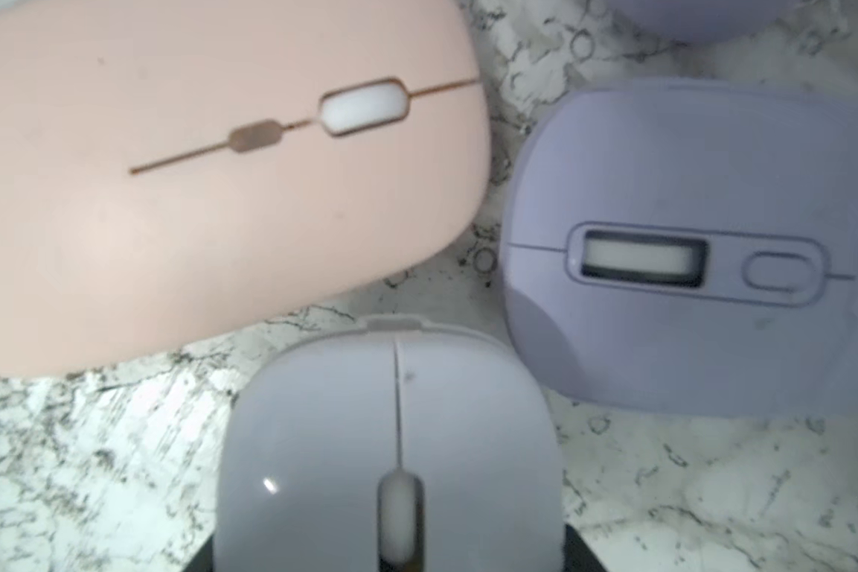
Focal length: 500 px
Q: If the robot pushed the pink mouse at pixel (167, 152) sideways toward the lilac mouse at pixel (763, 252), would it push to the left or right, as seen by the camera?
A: right
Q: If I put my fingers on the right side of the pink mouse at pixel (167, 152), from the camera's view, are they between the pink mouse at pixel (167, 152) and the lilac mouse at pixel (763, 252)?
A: yes
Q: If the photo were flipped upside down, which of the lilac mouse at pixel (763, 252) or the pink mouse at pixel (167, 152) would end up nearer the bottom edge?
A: the pink mouse
